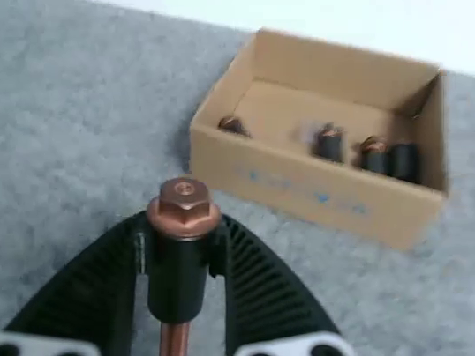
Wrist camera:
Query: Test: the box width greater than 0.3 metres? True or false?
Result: false
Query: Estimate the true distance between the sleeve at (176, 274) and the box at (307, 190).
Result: ~0.142 metres
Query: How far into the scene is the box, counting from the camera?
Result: ~0.240 metres
